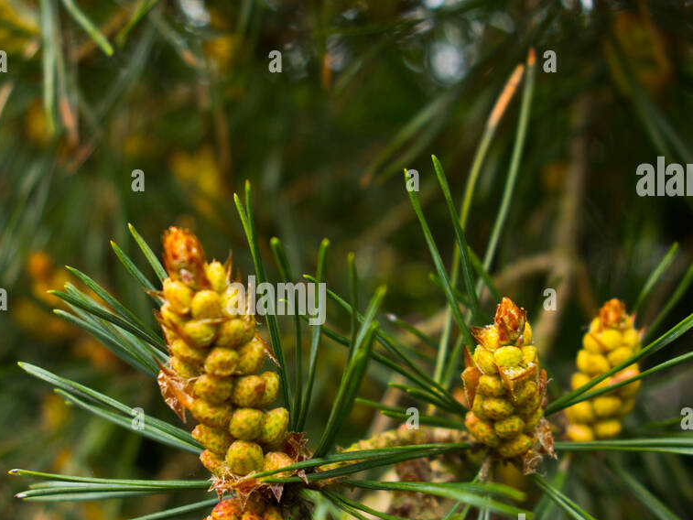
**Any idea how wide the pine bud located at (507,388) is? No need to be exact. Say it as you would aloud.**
thirteen millimetres

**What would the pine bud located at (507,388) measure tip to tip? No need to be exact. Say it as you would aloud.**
twenty-seven millimetres

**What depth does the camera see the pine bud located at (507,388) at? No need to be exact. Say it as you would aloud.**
one hundred seventy millimetres

